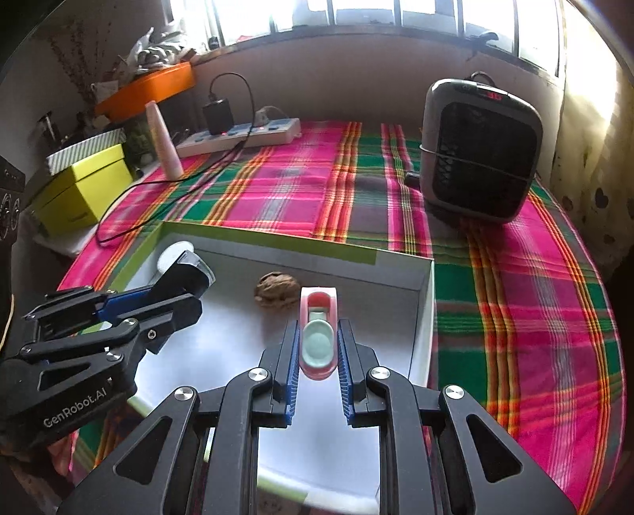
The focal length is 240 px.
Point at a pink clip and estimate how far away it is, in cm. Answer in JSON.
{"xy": [317, 303], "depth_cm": 11.9}
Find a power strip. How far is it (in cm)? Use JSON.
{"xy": [278, 131], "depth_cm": 35.2}
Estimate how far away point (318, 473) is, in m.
0.098
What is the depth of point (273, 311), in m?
0.169
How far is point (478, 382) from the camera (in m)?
0.118
